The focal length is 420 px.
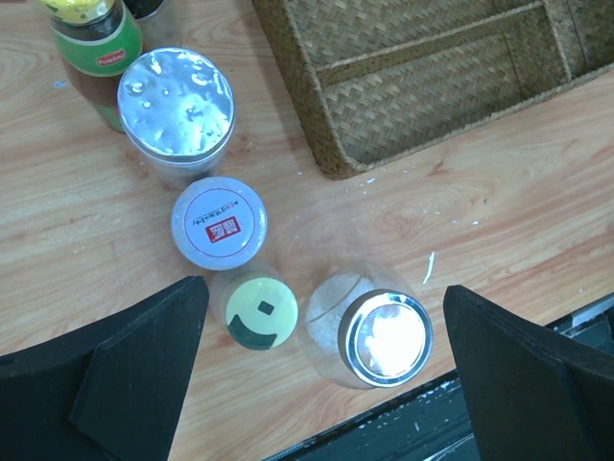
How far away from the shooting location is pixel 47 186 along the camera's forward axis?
0.331m

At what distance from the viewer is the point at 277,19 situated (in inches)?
13.12

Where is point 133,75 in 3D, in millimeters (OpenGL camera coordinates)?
(-85, 76, -207)

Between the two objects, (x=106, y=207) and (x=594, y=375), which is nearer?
(x=594, y=375)

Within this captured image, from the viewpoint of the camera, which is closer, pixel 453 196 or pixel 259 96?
pixel 259 96

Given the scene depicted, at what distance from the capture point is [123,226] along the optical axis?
0.345 metres

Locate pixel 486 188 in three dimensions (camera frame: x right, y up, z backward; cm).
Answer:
(19.2, 4.4, -43.2)

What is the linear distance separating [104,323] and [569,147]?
0.515 m

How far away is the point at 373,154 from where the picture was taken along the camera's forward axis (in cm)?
39.8

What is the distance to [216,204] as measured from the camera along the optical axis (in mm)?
269

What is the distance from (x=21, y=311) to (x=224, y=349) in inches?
6.27

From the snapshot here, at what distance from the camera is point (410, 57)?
39.0cm

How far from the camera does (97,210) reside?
13.37 inches

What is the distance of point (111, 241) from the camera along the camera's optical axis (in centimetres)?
34.2

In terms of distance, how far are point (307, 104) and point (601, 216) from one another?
38.1 centimetres

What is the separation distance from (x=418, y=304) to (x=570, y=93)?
349 millimetres

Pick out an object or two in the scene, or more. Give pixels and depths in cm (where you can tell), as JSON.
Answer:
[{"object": "foil-topped jar", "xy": [177, 101], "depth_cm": 21.2}, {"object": "white-capped bottle", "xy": [220, 223], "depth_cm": 27.0}, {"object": "green-capped bottle", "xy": [262, 310], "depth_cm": 26.5}, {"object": "green-labelled bottle", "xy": [93, 43], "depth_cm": 19.5}, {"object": "silver-lidded glass jar", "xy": [381, 334]}]

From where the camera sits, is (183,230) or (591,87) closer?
(183,230)
